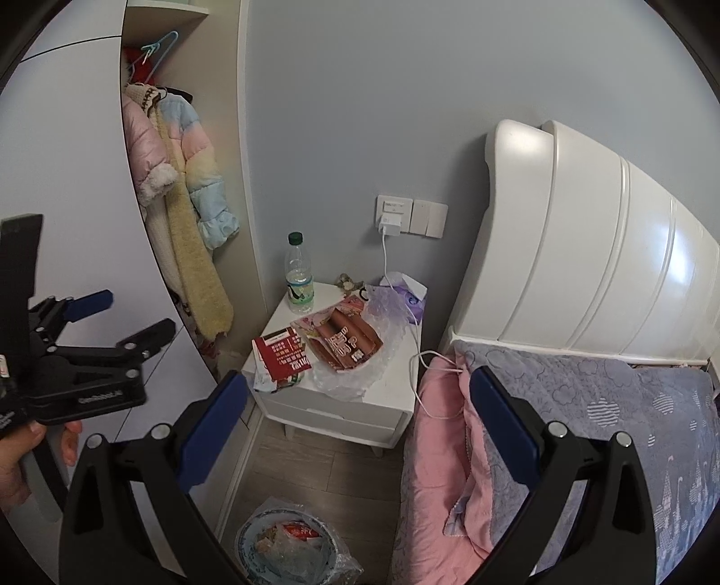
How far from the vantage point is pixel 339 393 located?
1.758 feet

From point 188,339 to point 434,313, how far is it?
0.688m

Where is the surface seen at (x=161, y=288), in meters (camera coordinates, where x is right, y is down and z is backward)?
(-0.355, -0.015, -0.412)

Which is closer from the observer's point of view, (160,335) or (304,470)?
(160,335)

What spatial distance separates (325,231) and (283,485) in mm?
885

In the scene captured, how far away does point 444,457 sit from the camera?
0.508m

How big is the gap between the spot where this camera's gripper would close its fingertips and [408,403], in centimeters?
47.2

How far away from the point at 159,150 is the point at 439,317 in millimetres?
866

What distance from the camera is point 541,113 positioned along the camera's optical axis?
40.5 cm

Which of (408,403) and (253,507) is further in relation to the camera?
(253,507)

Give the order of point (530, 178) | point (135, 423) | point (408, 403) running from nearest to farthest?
point (135, 423), point (530, 178), point (408, 403)

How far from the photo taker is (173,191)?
19.14 inches

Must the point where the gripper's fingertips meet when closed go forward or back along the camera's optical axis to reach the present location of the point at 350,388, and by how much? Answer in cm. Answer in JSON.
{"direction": "forward", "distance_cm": 41.8}

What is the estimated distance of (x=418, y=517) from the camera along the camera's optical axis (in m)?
0.421

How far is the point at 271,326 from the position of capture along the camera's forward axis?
684 millimetres

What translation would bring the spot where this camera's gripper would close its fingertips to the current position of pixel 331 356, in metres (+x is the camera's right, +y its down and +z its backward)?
(-0.058, 0.095, -0.480)

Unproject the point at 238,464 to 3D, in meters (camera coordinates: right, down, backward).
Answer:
(-0.410, 0.576, -0.765)

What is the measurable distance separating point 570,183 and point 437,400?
1.862 feet

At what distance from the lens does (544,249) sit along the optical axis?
47.5 cm

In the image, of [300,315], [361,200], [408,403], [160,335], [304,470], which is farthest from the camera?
[304,470]

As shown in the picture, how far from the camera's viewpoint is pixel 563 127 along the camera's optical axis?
0.368 m

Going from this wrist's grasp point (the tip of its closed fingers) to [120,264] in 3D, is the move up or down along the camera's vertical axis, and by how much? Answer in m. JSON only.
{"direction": "up", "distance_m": 0.086}

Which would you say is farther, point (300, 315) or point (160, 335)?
point (300, 315)

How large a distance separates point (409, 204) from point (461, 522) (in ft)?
2.341

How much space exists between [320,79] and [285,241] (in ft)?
1.478

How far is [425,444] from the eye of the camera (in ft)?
1.764

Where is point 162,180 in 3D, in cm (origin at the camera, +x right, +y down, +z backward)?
(-36.5, -21.9, -39.1)
